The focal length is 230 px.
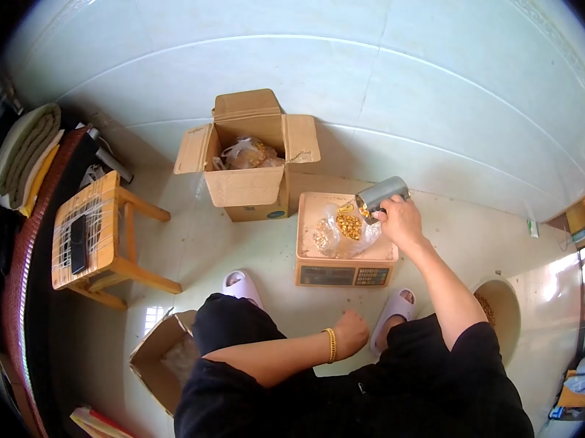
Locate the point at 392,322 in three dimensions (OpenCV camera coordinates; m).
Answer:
(0.332, 0.344, 0.642)

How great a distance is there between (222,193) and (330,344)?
0.43 m

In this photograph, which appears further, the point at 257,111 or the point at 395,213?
the point at 257,111

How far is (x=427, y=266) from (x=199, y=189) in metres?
0.87

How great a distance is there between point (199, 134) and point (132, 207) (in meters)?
0.33

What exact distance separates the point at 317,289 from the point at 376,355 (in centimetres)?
31.6

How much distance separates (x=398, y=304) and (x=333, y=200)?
0.42m

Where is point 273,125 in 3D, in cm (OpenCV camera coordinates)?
(-6.0, -28.9, 65.4)

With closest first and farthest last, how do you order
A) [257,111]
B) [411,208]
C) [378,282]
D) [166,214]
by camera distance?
[411,208]
[257,111]
[378,282]
[166,214]

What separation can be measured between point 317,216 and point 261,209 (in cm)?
19.1

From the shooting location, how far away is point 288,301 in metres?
0.72

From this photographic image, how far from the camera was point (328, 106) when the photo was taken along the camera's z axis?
593 millimetres

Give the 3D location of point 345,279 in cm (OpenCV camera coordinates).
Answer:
(17.6, 20.1, 71.6)

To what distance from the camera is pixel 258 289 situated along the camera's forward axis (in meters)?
0.75

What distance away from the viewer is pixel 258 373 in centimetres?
23.5

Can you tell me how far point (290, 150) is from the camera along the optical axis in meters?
0.57

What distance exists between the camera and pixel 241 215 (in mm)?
795

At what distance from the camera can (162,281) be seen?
0.66m

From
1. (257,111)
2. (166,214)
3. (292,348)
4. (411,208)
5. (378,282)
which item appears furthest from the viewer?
(166,214)

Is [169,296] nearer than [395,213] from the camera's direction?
No

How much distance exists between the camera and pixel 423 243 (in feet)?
1.13

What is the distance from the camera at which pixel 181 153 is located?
581 millimetres
